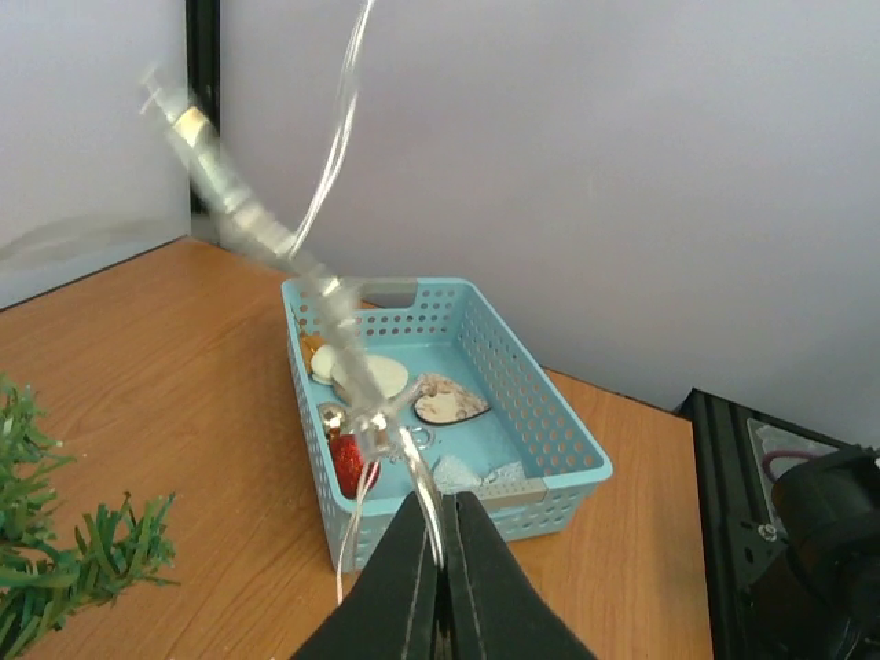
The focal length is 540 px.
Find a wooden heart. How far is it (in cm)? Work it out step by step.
Position in the image: (447, 402)
Edge pixels: (421, 394), (480, 414)
Apparent span = sqrt((480 - 421)^2 + (414 - 394)^2) = 62 px
Real span ≈ 6.2 cm
Distance = focal length * real span / apparent span = 540 * 6.2 / 62 = 54.0 cm
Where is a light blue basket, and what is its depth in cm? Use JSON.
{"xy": [435, 323], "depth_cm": 62.0}
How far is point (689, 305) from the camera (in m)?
0.627
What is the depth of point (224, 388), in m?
0.509
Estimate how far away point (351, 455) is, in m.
0.406
